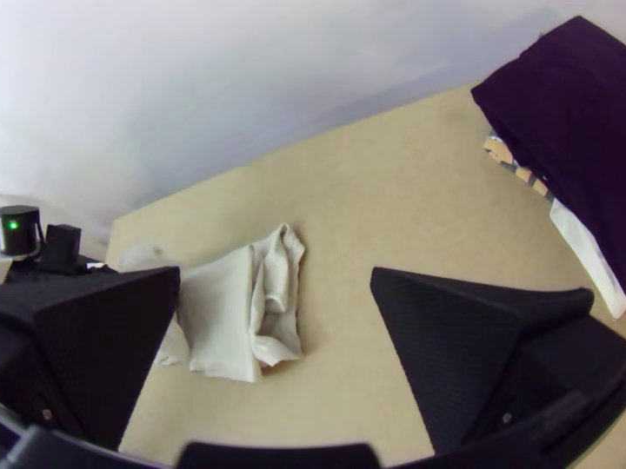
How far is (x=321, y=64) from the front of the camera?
0.382 metres

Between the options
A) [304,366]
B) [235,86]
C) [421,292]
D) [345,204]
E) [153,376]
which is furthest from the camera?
[153,376]

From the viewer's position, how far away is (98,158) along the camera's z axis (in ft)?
1.853

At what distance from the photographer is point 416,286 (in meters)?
0.081

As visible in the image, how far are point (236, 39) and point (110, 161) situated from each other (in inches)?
18.29

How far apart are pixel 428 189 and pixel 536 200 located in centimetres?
12.0

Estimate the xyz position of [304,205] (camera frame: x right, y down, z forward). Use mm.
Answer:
(-11, -38, 386)

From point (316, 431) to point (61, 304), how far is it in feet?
1.078

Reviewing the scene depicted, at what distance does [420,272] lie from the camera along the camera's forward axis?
284 millimetres

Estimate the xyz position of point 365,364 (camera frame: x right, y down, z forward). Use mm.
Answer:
(56, 135, 286)

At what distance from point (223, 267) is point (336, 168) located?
0.213m

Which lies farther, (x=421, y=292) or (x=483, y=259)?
(x=483, y=259)

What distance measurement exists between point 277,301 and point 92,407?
0.304 metres

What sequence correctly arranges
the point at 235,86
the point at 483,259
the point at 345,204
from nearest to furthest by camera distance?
the point at 483,259, the point at 345,204, the point at 235,86

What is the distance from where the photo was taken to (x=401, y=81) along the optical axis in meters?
0.404

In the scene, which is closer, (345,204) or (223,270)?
(345,204)

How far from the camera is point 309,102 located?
45.6 centimetres

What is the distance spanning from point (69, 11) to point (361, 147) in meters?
0.460

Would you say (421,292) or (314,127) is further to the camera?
(314,127)

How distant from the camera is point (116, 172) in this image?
0.627m

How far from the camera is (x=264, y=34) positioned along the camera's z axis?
1.076 ft

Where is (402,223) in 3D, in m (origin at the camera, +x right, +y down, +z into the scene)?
(0.095, -0.010, 0.307)

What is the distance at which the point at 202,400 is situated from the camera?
386 millimetres
